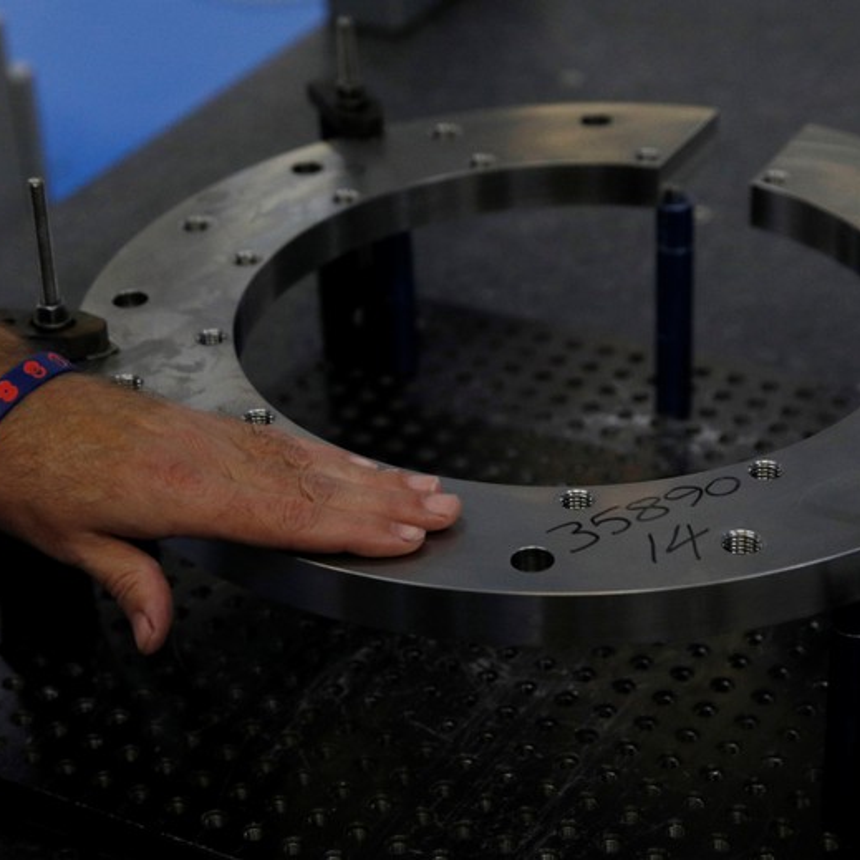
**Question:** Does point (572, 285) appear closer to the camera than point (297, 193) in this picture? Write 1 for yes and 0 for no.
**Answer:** 0

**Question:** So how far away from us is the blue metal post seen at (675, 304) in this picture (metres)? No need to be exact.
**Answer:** 1.4 meters

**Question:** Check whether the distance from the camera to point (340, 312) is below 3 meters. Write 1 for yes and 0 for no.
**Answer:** 1

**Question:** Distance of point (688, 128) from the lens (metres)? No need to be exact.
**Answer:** 1.4 meters

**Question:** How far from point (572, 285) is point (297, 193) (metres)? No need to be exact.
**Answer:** 0.3 meters

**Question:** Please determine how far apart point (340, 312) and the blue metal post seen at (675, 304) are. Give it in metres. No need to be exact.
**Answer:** 0.2 meters

